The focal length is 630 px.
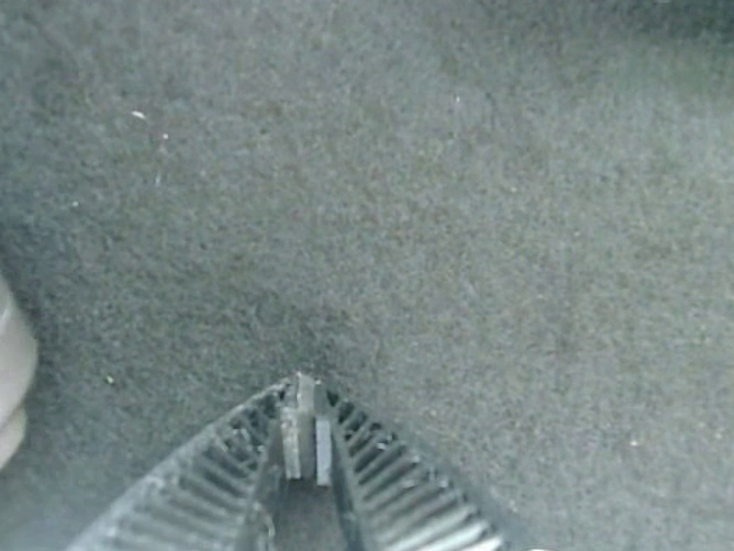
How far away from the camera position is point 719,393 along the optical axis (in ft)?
0.417

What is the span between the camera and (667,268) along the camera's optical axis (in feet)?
0.416

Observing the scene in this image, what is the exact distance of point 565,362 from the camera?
0.126m

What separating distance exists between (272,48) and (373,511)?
8.7 centimetres

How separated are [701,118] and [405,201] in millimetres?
59

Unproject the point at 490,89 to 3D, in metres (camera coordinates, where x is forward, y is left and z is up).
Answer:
(0.125, -0.024, 0.036)

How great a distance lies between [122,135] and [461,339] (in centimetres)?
7.7

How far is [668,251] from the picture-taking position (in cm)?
12.7

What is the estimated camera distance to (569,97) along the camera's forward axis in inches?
4.96

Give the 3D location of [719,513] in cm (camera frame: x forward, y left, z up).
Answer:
(12.8, -6.9, -4.7)

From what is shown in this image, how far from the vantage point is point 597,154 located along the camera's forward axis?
12.6cm

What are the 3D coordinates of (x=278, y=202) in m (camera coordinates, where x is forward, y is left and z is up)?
(0.124, 0.017, 0.014)

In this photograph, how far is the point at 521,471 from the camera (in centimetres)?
12.6

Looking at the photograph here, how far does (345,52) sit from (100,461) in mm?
93

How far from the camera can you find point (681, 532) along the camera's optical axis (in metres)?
0.127

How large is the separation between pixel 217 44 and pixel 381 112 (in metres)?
0.034

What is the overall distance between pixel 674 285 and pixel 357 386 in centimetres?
6.5

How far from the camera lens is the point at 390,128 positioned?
0.125 metres
